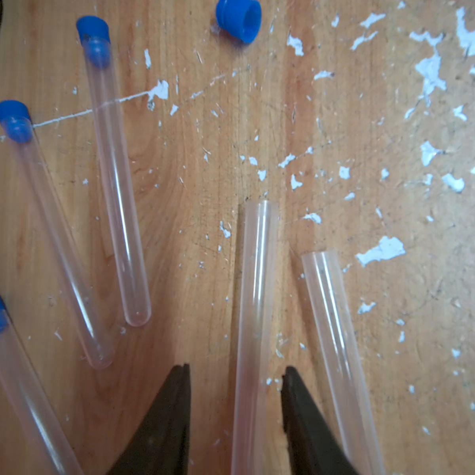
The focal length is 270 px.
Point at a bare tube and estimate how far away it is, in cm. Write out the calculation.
Location: (320, 263)
Endpoints: (325, 368), (360, 361)
Apparent size = sqrt((360 - 325)**2 + (368 - 361)**2) = 36 px
Real size ~ 1.5 cm
Distance = focal length * real size / apparent size = 270 * 1.5 / 36 = 11.2 cm
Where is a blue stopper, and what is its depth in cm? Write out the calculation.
Location: (238, 23)
Endpoints: (217, 21), (261, 21)
Apparent size = 261 - 217 = 44 px
Real size ~ 2.2 cm
Distance = focal length * real size / apparent size = 270 * 2.2 / 44 = 13.5 cm
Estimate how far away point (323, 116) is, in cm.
12.7
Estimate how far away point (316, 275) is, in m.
0.119
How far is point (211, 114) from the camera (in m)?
0.142
